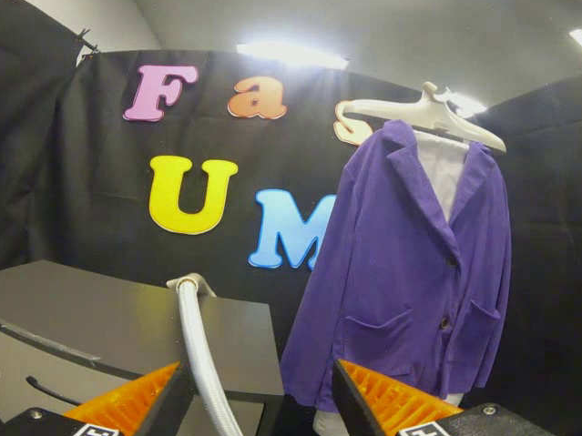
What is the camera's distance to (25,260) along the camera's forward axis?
720mm

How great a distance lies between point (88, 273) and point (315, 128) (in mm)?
944

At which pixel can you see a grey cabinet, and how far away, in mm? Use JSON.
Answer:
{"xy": [108, 329], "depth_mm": 313}

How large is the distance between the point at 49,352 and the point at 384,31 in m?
2.956

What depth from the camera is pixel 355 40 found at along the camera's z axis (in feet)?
7.437

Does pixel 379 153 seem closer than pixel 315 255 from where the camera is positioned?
Yes

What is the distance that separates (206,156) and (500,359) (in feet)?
4.372

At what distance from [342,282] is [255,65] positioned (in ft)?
3.595

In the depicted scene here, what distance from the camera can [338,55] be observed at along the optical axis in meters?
2.589

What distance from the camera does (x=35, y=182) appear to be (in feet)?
2.556

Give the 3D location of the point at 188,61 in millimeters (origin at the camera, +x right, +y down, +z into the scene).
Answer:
(-403, -769, 1042)

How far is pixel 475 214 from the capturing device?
1.607 ft

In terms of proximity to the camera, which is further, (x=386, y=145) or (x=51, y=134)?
(x=51, y=134)

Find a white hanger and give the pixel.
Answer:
(427, 113)

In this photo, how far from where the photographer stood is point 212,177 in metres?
1.020

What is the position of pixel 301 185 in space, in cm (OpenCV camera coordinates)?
(4.0, -13.5, 106.2)

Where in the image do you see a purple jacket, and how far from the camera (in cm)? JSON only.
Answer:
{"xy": [408, 274], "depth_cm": 47.3}

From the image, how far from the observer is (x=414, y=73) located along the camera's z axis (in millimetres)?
2575

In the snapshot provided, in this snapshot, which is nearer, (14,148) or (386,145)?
(386,145)

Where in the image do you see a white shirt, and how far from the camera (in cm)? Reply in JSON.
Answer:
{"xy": [444, 170], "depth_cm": 51.5}

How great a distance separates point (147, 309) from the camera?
0.411 meters

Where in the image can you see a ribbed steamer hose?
(216, 391)
